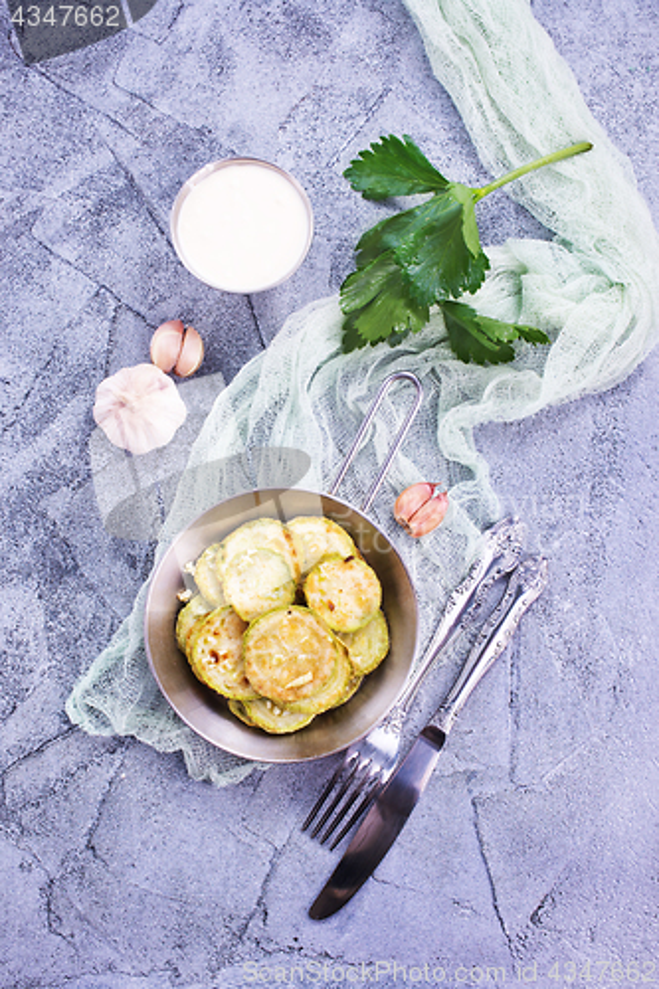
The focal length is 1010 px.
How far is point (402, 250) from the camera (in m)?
0.526
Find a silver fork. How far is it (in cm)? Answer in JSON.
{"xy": [386, 732], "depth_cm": 54.7}
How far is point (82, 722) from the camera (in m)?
0.545
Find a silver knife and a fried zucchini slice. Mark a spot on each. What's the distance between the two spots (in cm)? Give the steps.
Silver knife: at (428, 746), depth ≈ 55.0 cm
Fried zucchini slice: at (289, 655), depth ≈ 48.6 cm
Difference in the image plane ≈ 9.4 cm
Depth difference = 55.0 − 48.6 = 6.4 cm
Straight-line distance = √(difference in the image plane² + depth difference²) = √(9.4² + 6.4²) = 11.4 cm
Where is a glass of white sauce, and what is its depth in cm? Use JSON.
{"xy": [242, 224], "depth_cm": 53.1}
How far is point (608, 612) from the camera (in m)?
0.579
